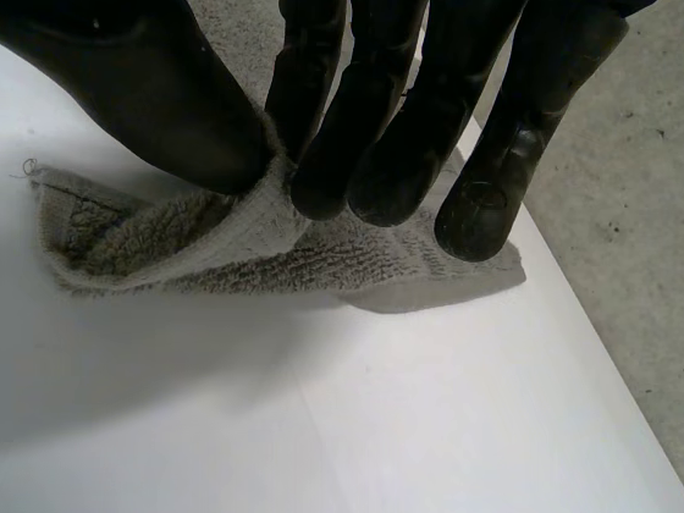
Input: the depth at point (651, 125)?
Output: Roughly 56 cm.
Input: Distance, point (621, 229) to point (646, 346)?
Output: Roughly 14 cm.
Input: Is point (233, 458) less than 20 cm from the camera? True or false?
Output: True.
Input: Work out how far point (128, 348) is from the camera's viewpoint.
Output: Roughly 13 cm.
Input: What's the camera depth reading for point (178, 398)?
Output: Roughly 13 cm.
